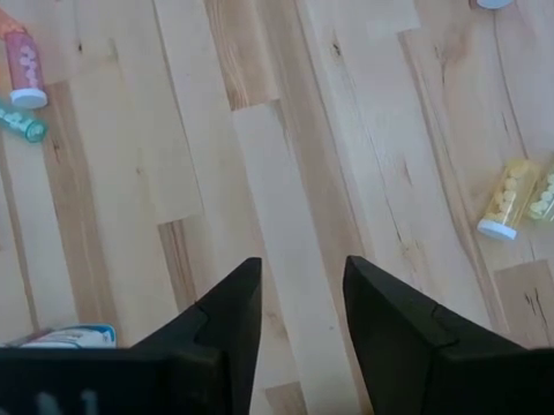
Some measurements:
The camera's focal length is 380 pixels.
**Question:** How far does pixel 409,163 sit from the teal bottle at pixel 5,115? Roughly is fine.
**Answer:** roughly 35 cm

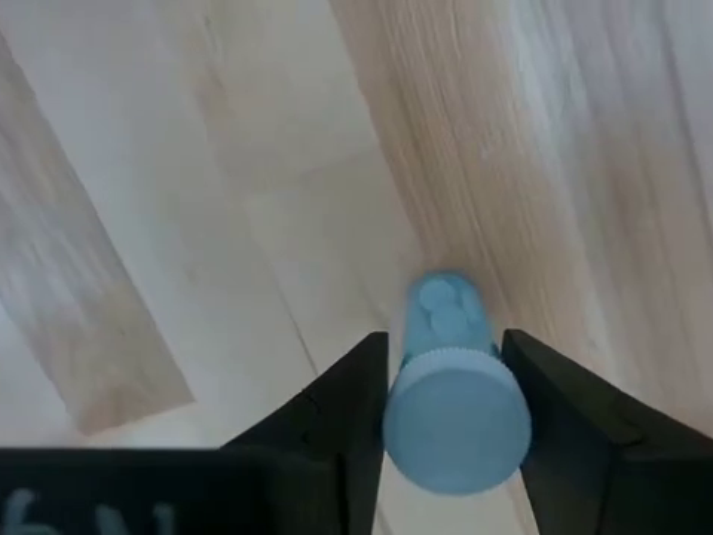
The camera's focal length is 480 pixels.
**Question:** How far does pixel 159,277 sit from the blue medicine bottle at pixel 441,321? Roughly is fine.
**Answer:** roughly 9 cm

